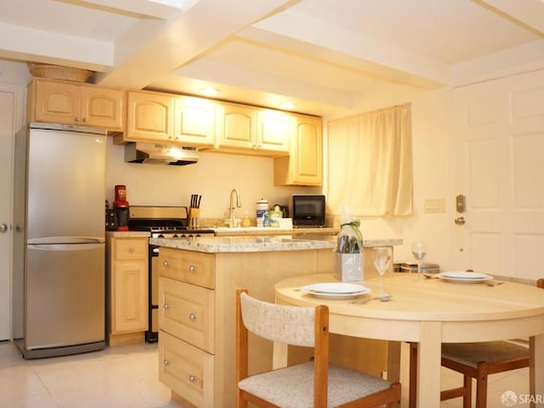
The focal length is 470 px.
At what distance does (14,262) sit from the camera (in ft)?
12.9

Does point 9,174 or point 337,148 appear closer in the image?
point 9,174

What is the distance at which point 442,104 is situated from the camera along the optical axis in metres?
4.40

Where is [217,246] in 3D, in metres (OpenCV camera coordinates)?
(-0.26, 0.20, 2.19)

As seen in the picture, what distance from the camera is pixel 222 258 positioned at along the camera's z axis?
2217 mm

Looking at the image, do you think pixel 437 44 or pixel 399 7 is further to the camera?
pixel 437 44

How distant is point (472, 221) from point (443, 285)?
2376 mm

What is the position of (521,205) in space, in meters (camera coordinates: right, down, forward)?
(2.02, 0.02, 3.88)

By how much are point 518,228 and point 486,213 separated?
290mm

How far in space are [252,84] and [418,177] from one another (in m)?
1.81

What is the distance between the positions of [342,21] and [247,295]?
242cm

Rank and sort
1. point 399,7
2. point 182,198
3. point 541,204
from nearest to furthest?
1. point 399,7
2. point 541,204
3. point 182,198

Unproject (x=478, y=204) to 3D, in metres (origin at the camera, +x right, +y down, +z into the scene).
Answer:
(1.80, 0.01, 4.16)

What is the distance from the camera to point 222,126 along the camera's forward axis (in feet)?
15.3

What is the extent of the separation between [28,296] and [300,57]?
2.81 m

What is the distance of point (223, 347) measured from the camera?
7.25 ft

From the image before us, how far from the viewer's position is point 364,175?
5080mm

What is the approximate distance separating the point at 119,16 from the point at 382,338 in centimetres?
278

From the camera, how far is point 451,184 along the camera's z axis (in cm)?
434

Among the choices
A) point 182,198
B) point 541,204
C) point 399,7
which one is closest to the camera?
point 399,7

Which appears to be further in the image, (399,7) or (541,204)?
(541,204)

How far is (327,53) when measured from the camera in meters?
3.47

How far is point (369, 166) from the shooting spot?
502 cm
